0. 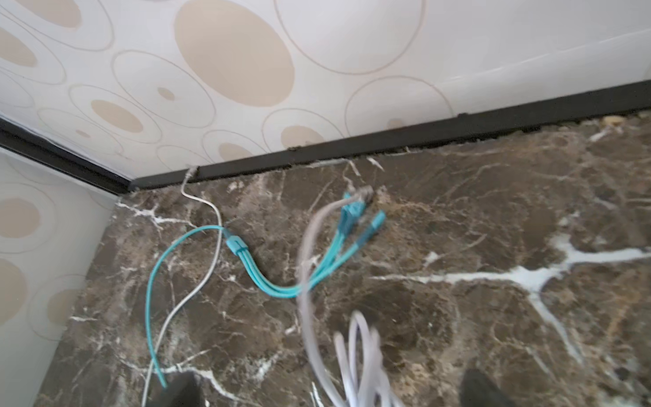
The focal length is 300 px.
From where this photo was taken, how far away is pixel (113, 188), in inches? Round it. 22
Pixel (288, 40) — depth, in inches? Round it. 10
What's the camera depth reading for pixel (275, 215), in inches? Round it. 12
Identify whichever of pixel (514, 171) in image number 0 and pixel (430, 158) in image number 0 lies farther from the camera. pixel (430, 158) in image number 0
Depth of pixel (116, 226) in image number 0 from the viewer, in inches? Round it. 20
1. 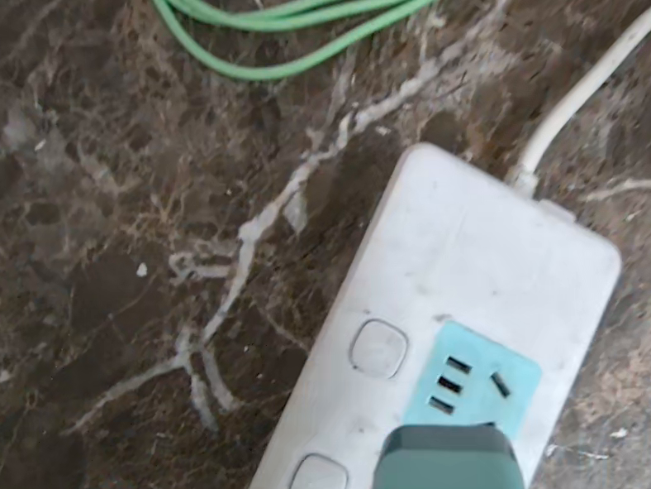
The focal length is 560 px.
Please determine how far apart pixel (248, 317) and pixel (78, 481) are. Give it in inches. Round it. 3
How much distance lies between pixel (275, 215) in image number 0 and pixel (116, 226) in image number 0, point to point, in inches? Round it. 14
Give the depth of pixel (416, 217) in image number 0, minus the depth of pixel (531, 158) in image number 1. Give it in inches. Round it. 2
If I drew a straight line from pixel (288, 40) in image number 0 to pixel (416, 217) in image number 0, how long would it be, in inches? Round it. 6
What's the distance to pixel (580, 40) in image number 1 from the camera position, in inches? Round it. 8
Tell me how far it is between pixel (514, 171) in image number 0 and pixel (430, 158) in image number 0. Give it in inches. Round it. 2
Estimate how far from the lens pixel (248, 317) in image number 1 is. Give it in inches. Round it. 8
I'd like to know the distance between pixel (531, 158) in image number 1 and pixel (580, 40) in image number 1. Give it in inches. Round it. 2
